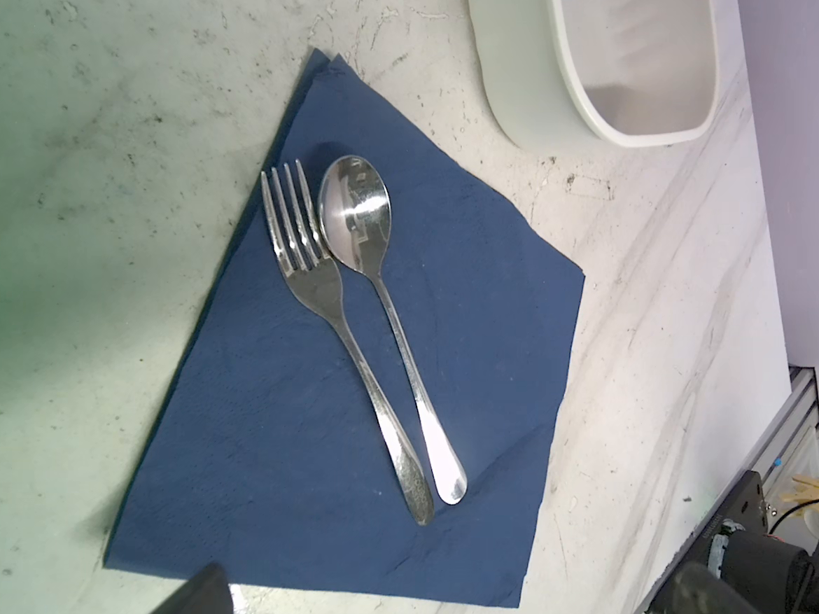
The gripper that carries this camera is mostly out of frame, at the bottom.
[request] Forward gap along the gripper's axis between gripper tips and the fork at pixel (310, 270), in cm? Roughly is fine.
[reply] 13
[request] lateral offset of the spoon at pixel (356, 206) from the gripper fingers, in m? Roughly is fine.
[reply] 0.04 left
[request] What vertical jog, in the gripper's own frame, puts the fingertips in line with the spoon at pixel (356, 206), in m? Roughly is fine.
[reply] 0.04 up
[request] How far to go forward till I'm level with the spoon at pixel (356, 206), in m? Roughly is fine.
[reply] 0.14
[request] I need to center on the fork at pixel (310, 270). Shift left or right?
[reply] left
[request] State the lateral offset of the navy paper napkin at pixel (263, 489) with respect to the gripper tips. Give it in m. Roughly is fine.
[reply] 0.08 left
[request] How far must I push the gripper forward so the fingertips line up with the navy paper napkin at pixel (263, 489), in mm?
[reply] 80
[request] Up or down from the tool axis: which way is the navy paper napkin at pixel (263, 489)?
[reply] down
